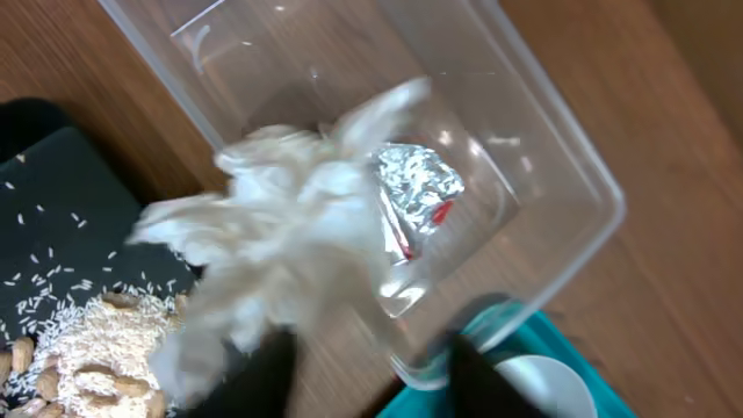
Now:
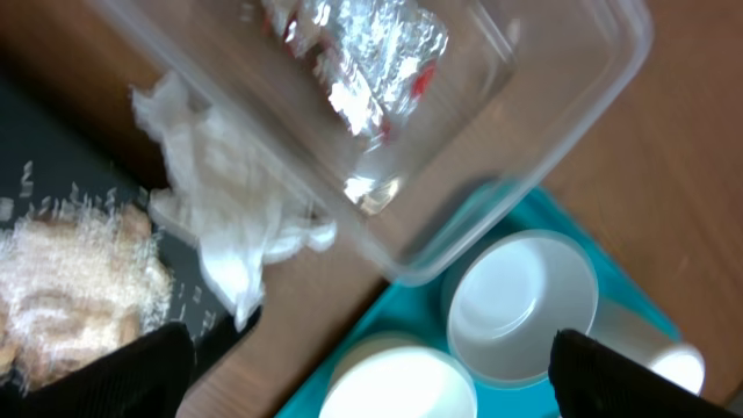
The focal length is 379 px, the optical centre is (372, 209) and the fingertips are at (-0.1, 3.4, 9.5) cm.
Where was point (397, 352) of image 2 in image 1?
out of view
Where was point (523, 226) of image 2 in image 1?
[529, 348]
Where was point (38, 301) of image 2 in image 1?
[87, 375]
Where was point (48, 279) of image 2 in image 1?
[101, 354]
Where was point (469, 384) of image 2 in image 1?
out of view
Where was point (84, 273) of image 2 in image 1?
[132, 352]
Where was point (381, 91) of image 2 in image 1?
[407, 217]
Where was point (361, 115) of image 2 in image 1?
[391, 236]
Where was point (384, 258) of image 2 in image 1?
[401, 359]
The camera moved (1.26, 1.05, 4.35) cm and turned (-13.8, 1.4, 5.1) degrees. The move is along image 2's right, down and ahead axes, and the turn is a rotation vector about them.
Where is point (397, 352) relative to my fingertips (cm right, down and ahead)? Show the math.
Same point in image 1: out of view, so can't triangulate
Depth by eye ~ 26.1 cm
Right of the camera = (x - centre x) * depth / focal length = (397 - 372) * 26.1 / 379 = 1.7 cm
Down from the camera = (y - centre y) * depth / focal length = (352 - 209) * 26.1 / 379 = 9.8 cm
From the fingertips = (right, down, depth) - fingertips = (1.7, 9.8, 26.1) - (-0.1, 3.4, 9.5) = (1.8, 6.4, 16.6) cm
Between the fingers? no
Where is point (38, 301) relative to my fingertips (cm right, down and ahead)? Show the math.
Same point in image 1: (87, 375)
Lens distortion: small
With the camera's turn undone = (87, 375) rotated by (13.8, -1.4, -5.1) degrees = (107, 300)
Shift in x = 107 - 38 = 69 px
Pixels from centre = 107 - 372 = -265 px
Depth = (focal length * move right - pixels from centre * move ahead) / shift = (379 * 1.26 - (-265) * 4.35) / 69 = (477.54 - (-1152.75)) / 69 = 1630.29 / 69 = 23.6 cm
Right of the camera ~ -21.1 cm
Down from the camera ~ 5.8 cm
From the fingertips = (right, down, depth) - fingertips = (-21.1, 5.8, 23.6) - (-0.1, 3.4, 9.5) = (-21.0, 2.4, 14.1) cm
Between the fingers? no
